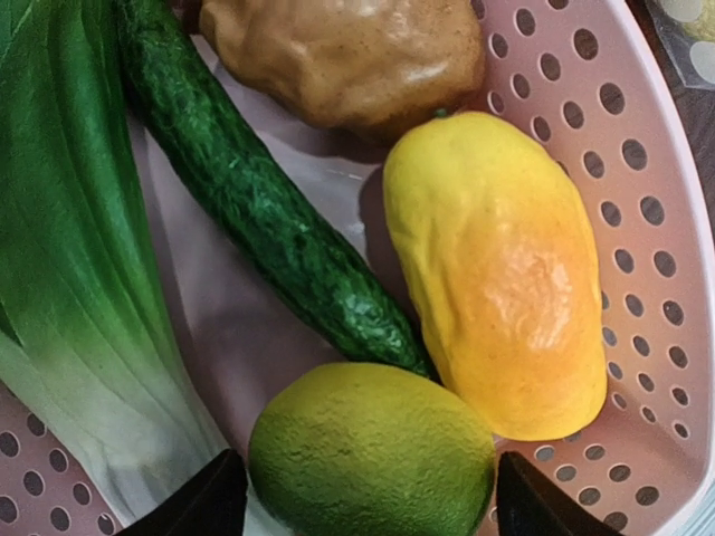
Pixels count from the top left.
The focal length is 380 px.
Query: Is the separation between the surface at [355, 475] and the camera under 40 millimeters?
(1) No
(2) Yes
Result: 1
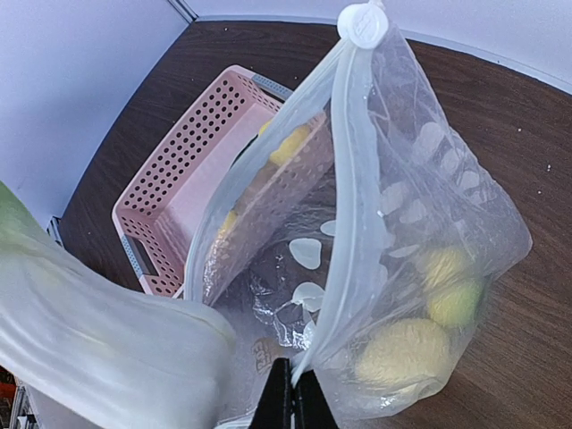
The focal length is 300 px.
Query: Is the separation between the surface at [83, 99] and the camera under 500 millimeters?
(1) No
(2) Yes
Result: 1
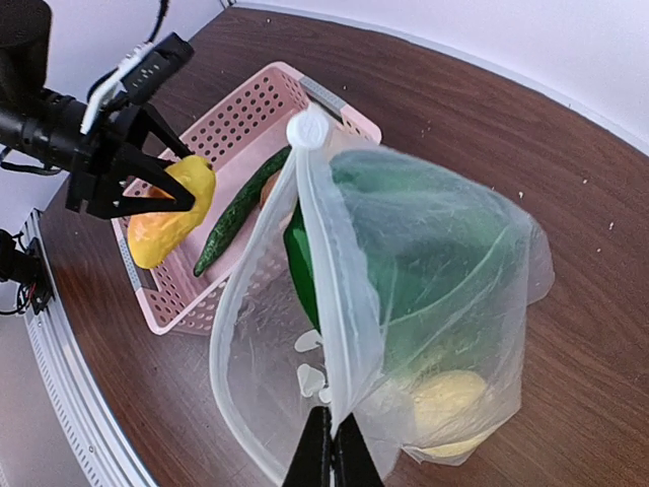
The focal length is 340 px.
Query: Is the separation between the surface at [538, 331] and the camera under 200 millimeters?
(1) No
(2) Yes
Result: 1
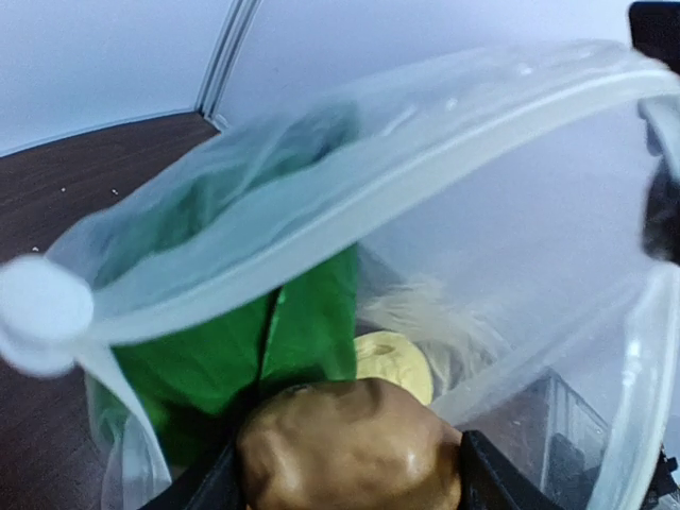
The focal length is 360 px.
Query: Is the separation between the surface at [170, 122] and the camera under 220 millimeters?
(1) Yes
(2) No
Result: 2
